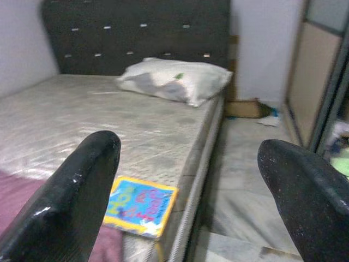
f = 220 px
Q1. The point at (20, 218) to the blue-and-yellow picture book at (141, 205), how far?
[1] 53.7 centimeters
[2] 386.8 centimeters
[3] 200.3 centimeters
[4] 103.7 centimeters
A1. 1

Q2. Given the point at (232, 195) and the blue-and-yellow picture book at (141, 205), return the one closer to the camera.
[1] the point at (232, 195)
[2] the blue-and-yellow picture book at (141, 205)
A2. 2

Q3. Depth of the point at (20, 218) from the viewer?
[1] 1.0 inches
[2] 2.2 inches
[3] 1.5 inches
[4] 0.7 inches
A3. 2

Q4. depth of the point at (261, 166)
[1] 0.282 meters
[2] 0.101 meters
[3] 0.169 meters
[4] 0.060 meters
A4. 2

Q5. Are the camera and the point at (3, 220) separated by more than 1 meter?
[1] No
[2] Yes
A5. 1

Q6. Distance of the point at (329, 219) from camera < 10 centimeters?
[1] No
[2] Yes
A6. 2

